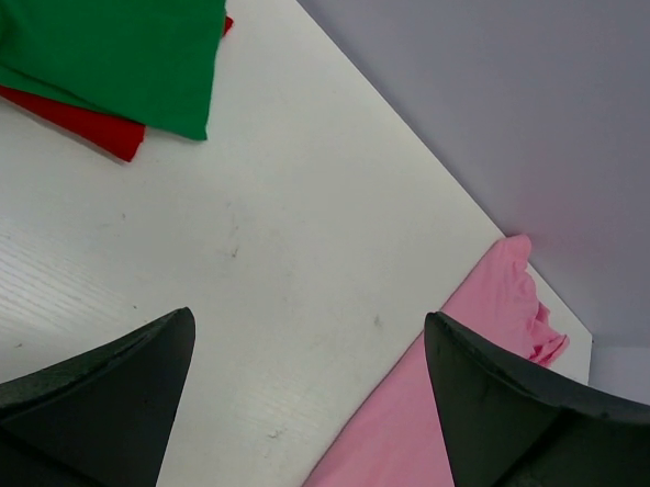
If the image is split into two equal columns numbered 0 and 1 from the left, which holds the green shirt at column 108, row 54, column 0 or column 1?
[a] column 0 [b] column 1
a
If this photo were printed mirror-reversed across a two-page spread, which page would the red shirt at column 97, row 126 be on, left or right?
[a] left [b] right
b
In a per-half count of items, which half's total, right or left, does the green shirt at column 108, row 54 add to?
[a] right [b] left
b
